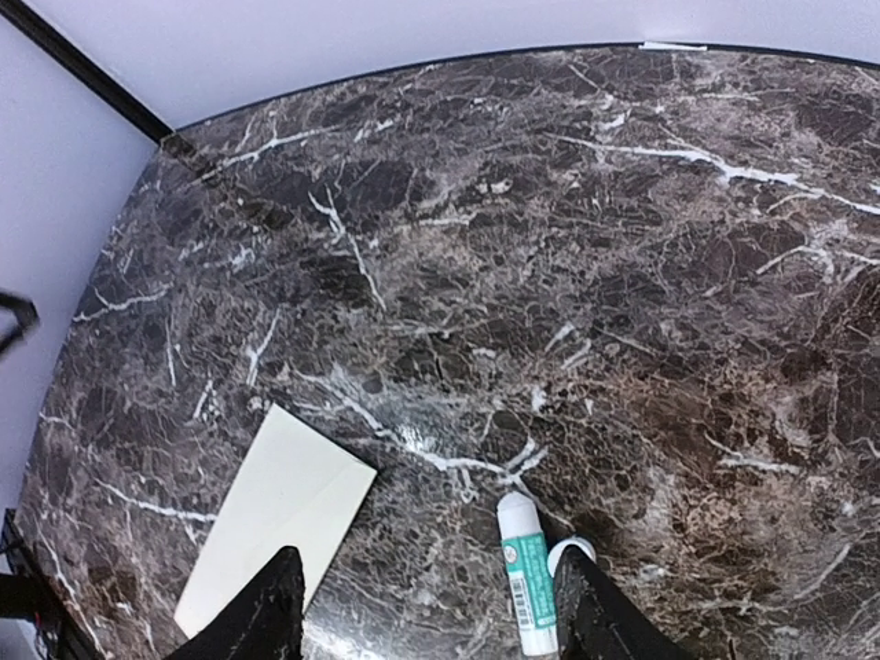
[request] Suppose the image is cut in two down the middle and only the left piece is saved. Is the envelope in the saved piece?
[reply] yes
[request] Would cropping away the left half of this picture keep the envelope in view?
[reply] no
